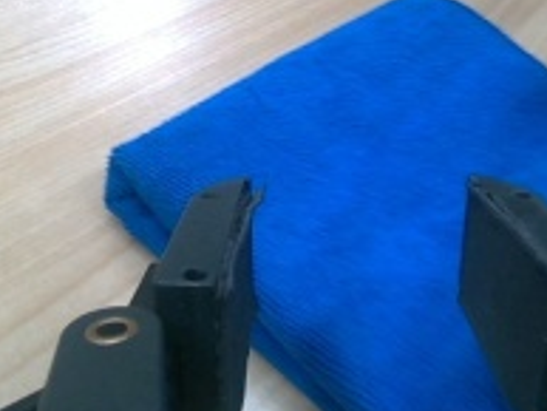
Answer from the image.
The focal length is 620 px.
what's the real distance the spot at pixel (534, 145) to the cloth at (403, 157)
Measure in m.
Approximately 0.05 m
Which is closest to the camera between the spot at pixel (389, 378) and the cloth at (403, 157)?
The spot at pixel (389, 378)
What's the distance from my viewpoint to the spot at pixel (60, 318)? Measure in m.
Approximately 0.17 m
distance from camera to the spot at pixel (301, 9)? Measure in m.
Approximately 0.26 m
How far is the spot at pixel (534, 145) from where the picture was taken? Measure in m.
Approximately 0.20 m
